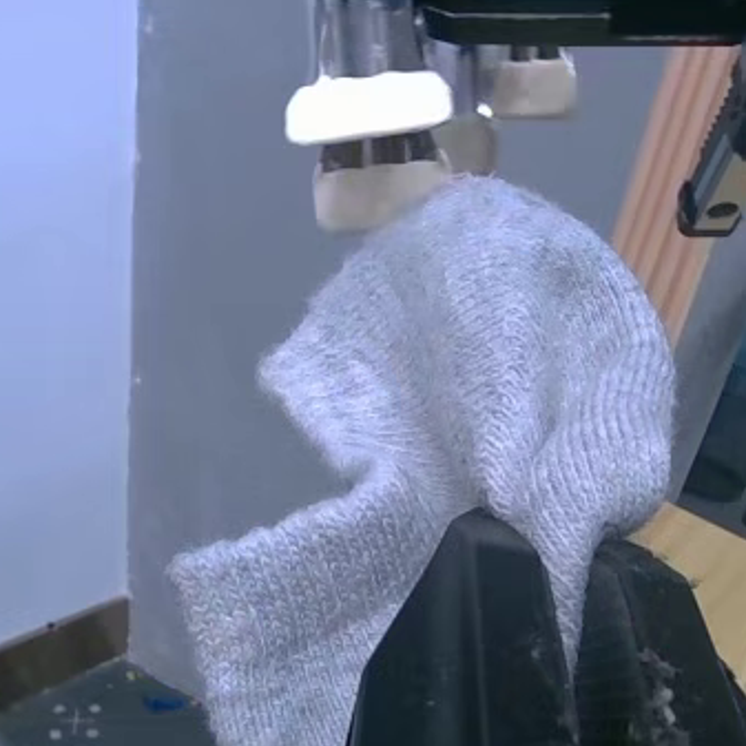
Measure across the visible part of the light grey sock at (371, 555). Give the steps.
True span ≈ 7.3 cm
Edge pixels: (215, 729), (627, 272)
Span in the image = √((627 - 215)² + (729 - 272)²) = 615 px
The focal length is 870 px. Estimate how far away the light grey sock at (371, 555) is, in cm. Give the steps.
Depth = focal length × true span / span in the image = 870 × 7.3 / 615 = 10.3 cm
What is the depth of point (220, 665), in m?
0.098
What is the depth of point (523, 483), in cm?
9.1
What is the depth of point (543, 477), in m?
0.090
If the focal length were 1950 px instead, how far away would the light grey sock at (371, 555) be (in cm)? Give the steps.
Depth = focal length × true span / span in the image = 1950 × 7.3 / 615 = 23.1 cm
